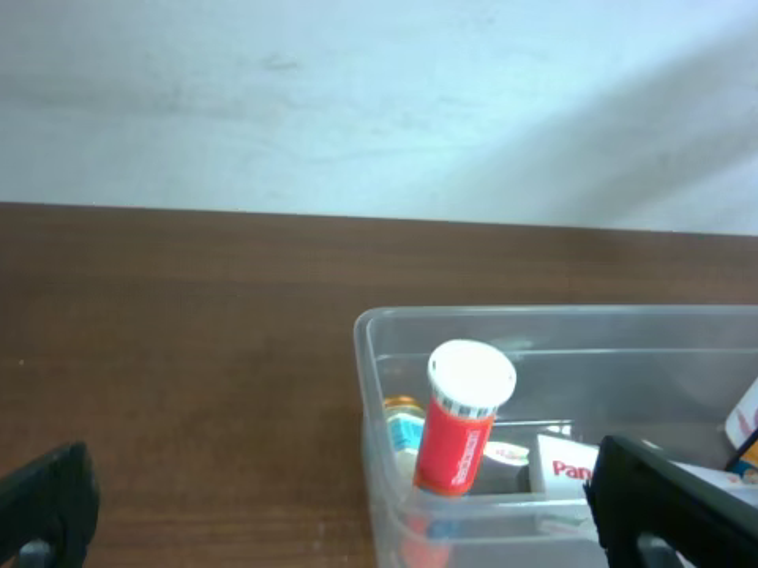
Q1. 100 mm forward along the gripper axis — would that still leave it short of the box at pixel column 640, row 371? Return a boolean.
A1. true

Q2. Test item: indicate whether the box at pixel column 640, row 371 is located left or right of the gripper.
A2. right

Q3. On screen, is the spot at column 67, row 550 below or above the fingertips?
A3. below

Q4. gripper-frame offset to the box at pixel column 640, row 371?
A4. 196 mm right; 132 mm down; 214 mm forward

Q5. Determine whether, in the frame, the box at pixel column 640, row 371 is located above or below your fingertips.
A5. above

